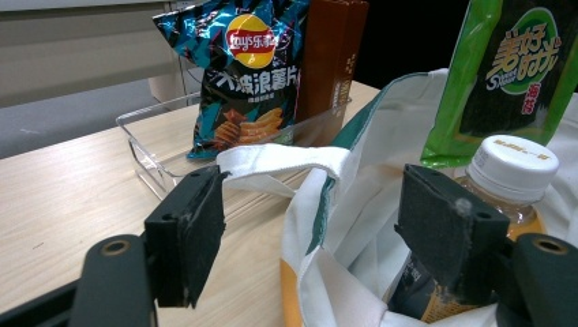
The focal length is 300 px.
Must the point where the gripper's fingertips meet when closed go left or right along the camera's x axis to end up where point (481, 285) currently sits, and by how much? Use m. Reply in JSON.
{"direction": "right", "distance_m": 0.030}

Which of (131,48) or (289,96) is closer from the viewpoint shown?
(289,96)

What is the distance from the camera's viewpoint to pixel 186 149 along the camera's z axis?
0.42 meters

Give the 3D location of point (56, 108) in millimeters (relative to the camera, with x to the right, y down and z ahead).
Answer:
(-1533, -362, 1940)

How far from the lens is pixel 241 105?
1.133ft

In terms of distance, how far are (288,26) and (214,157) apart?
187 millimetres

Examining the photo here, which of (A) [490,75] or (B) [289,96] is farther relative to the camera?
(B) [289,96]

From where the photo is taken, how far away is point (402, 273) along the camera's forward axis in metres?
0.20

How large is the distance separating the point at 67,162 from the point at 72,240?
0.502ft

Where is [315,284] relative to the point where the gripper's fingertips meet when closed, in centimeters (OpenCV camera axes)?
(0.3, 5.2, 2.9)

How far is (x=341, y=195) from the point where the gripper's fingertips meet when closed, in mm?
65

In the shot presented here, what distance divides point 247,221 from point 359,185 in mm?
131

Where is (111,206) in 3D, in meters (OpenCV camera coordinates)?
(-0.198, 0.049, 0.328)

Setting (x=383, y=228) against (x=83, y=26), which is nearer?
(x=383, y=228)

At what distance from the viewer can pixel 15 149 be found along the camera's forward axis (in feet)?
5.05

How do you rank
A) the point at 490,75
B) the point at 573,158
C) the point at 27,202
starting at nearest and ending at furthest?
the point at 490,75 < the point at 573,158 < the point at 27,202

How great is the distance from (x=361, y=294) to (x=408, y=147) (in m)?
0.17

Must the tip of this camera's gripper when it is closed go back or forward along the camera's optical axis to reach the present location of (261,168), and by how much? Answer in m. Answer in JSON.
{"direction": "forward", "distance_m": 0.058}

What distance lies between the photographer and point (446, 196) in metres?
0.07

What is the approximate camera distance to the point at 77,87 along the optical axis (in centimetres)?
137.3

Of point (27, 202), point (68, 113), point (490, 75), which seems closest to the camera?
point (490, 75)

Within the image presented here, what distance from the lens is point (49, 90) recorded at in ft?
4.29

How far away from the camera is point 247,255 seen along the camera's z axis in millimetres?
281

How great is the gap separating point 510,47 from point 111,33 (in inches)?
62.97

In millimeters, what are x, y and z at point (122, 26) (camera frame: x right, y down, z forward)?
(-775, -638, 1368)

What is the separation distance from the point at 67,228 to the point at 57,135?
176.4 cm

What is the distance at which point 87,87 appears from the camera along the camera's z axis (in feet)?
4.61
